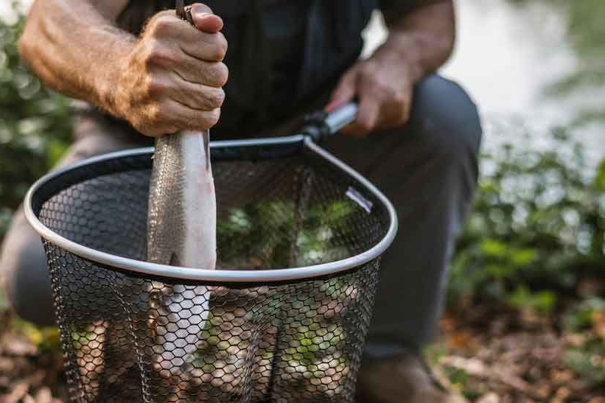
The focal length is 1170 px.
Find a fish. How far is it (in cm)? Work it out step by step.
Location: (180, 241)
Endpoints: (173, 373), (184, 132)
Span in pixels = sqrt((184 - 173)^2 + (373 - 132)^2) = 241 px
Real span: about 24.1 cm
Distance from the camera = focal length * real span / span in pixels = 1170 * 24.1 / 241 = 117.0 cm
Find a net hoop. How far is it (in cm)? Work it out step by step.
Location: (219, 273)
Endpoints: (27, 220), (396, 229)
Span in pixels = sqrt((396 - 27)^2 + (229 - 220)^2) = 369 px
Real span: about 34.1 cm
Distance from the camera = focal length * real span / span in pixels = 1170 * 34.1 / 369 = 108.1 cm
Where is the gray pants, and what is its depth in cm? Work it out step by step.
Location: (387, 160)
Endpoints: (0, 252), (471, 197)
Span in pixels = sqrt((471 - 0)^2 + (252 - 197)^2) = 474 px
Real span: about 65.5 cm
Distance from the camera = focal length * real span / span in pixels = 1170 * 65.5 / 474 = 161.7 cm
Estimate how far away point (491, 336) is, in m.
2.016
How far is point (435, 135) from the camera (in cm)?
158.9
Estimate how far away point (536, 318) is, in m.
2.067
